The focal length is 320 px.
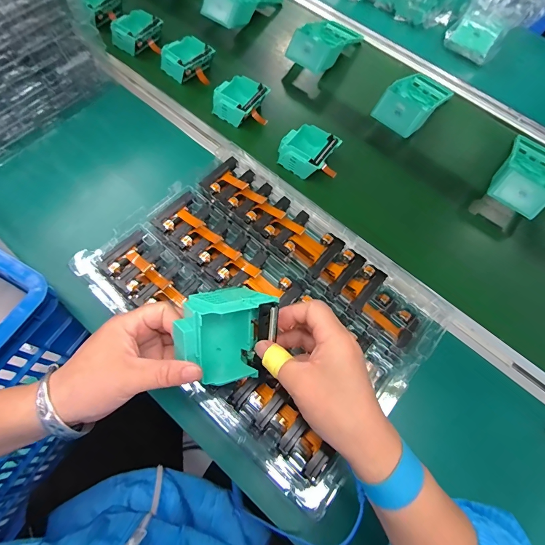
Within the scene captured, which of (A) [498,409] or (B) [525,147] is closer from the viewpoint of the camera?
(A) [498,409]

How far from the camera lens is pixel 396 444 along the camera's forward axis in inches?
8.75

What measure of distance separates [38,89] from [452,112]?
0.710 m

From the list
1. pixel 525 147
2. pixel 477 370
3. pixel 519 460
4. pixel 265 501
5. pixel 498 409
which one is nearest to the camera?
pixel 265 501

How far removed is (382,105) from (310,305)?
1.472ft

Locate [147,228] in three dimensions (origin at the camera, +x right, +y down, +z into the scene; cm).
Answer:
(-15.9, -5.6, 40.8)

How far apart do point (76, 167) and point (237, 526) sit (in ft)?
1.910

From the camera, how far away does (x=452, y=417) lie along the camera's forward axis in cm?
49.7

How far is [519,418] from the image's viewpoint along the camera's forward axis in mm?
418

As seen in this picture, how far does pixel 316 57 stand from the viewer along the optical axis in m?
0.601

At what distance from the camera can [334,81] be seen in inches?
25.05

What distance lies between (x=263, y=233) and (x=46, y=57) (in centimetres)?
40.8

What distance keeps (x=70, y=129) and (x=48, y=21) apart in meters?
0.142

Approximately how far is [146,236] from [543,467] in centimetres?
56.0

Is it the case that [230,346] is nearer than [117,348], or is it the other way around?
[117,348]

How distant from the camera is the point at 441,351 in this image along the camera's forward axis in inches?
21.31

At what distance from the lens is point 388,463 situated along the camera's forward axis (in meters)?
0.214

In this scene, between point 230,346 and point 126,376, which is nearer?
point 126,376

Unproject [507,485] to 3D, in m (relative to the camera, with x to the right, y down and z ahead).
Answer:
(0.296, 0.268, 0.405)

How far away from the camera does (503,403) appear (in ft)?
1.453

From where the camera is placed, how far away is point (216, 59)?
0.625 metres

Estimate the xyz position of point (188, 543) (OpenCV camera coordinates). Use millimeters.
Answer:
(-73, 235, 279)

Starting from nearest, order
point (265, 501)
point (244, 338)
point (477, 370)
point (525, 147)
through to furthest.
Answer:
1. point (244, 338)
2. point (265, 501)
3. point (477, 370)
4. point (525, 147)
